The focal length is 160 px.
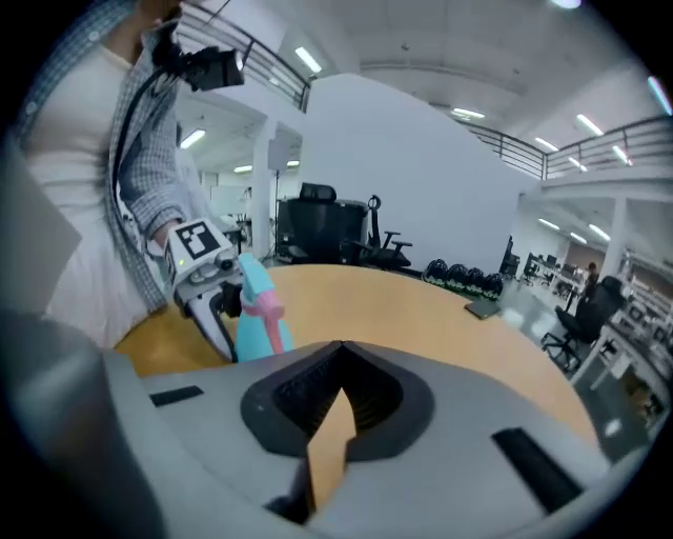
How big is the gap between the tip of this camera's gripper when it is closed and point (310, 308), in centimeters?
27.9

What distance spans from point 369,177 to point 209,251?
2.72m

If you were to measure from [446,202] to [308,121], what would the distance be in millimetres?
2932

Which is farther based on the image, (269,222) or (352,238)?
(269,222)

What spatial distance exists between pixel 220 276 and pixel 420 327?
416 millimetres

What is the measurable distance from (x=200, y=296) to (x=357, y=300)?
1.168ft

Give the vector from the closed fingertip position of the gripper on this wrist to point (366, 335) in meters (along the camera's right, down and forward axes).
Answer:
(0.062, 0.093, 0.207)

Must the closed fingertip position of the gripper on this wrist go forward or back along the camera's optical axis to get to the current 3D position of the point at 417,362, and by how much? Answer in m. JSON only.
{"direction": "back", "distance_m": 0.037}

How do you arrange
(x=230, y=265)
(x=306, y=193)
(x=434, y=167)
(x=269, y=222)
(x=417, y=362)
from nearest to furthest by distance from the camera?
1. (x=417, y=362)
2. (x=230, y=265)
3. (x=306, y=193)
4. (x=434, y=167)
5. (x=269, y=222)

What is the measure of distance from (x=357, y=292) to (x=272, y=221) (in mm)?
2929

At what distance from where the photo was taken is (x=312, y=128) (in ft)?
7.99

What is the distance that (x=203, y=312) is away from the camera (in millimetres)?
153

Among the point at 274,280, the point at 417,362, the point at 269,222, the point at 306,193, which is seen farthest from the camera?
the point at 269,222

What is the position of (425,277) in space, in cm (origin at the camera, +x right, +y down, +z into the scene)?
(144.2, 20.3, 249.2)

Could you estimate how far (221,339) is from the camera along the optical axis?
14.9cm

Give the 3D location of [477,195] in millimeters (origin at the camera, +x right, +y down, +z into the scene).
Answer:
(2247, -1144, 1975)

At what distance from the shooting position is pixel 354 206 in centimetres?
202.0

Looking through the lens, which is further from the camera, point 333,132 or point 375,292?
point 333,132

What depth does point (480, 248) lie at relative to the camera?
2203 millimetres

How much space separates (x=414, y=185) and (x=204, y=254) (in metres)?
2.78

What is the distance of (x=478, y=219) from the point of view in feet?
6.83

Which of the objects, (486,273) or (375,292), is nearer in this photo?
(375,292)

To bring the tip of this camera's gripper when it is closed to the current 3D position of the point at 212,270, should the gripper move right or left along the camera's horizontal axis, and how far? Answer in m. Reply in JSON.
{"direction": "left", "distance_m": 0.168}

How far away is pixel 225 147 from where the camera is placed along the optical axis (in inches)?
118.81

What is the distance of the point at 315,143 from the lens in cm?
249.4

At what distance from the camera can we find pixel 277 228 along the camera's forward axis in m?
2.66

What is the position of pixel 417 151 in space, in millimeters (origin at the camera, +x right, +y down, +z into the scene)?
(1235, -1817, 2048)
